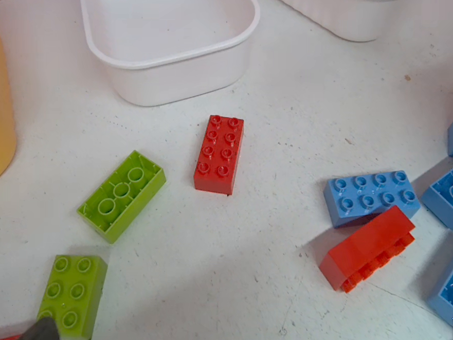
Quick one: the green lego @ x=123, y=195 wider than 7 centimetres?

Nope.

Assuming the camera doesn't move, which way should the green brick @ x=72, y=296 be pushed sideways so it sits in the horizontal centre of the image?

Right.

Relative to the green lego @ x=123, y=195, is the green brick @ x=72, y=296 up or down in the image?

Down.

The camera is staying still. Which way should the green lego @ x=123, y=195 move so it's centred from side to side in the photo?

Right.

